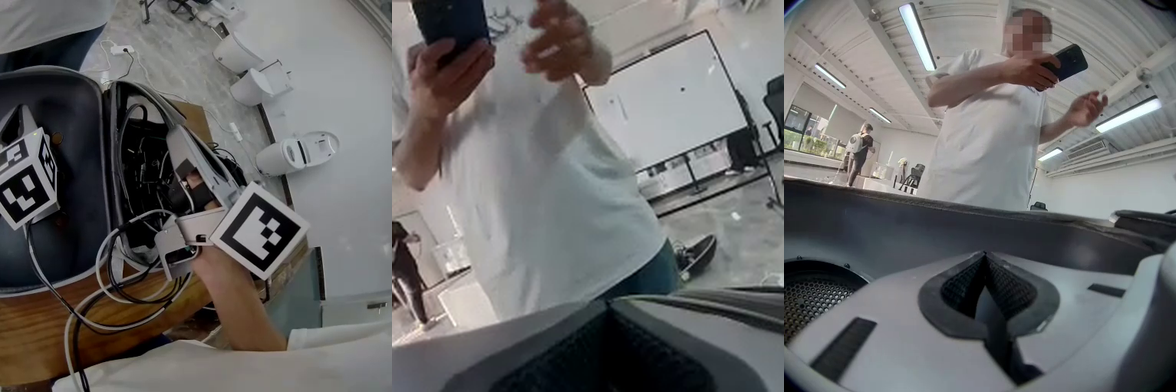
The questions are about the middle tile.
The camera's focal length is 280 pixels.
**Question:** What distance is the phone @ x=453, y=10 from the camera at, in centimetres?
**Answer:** Roughly 26.1 centimetres from the viewpoint.

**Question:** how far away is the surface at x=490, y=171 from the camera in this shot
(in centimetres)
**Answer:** The surface at x=490, y=171 sits about 45.7 centimetres away.

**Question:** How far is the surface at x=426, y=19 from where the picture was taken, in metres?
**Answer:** Estimated at 0.255 metres.

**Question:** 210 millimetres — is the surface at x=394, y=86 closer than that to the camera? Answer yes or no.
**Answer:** No.

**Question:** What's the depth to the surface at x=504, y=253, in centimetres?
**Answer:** Somewhere near 46.5 centimetres.

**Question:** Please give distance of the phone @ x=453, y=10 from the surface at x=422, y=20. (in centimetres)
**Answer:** ~3.8 centimetres

